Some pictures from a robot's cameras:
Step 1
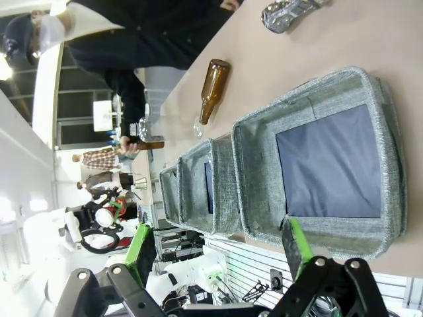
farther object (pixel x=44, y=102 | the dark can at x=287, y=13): pixel x=44, y=102
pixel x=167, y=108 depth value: 112.3 centimetres
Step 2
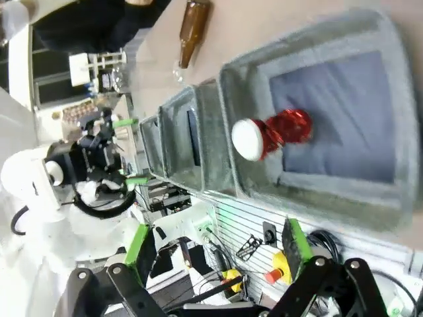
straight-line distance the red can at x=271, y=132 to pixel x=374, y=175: 14.8 centimetres
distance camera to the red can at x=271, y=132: 30.1 centimetres
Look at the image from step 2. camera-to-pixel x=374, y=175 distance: 25.6 centimetres
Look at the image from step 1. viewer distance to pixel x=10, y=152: 254.8 centimetres
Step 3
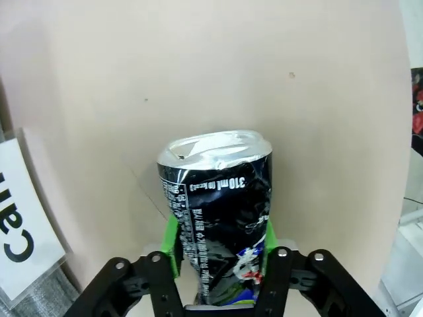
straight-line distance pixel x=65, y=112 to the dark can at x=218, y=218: 12.6 centimetres
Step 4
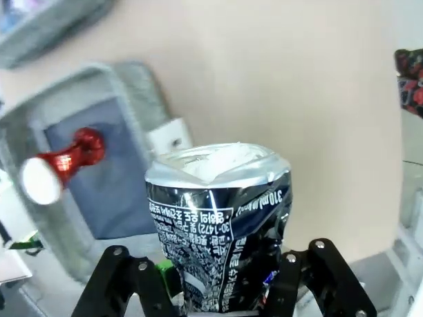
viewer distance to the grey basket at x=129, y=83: 23.0 centimetres
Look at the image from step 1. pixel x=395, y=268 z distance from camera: 24.3 centimetres
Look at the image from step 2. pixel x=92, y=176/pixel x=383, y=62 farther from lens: pixel x=92, y=176
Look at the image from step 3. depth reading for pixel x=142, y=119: 14.0 centimetres
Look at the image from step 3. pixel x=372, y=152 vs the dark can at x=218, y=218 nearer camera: the dark can at x=218, y=218
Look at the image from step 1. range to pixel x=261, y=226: 45.2 centimetres
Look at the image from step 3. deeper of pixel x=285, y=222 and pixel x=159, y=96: pixel x=285, y=222
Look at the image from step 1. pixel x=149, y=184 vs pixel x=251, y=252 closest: pixel x=251, y=252
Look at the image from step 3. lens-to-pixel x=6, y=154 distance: 13.2 centimetres
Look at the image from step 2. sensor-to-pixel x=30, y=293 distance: 200.0 centimetres
